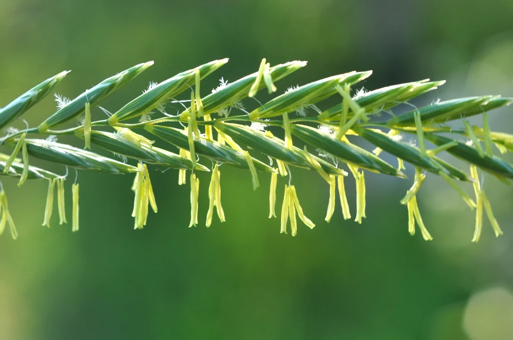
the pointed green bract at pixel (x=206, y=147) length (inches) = 0.5
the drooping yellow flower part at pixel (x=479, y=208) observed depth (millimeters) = 54
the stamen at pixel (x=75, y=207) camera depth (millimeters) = 64
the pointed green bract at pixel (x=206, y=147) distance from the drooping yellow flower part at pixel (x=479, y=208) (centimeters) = 2.5
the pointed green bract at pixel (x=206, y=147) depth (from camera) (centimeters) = 5.8
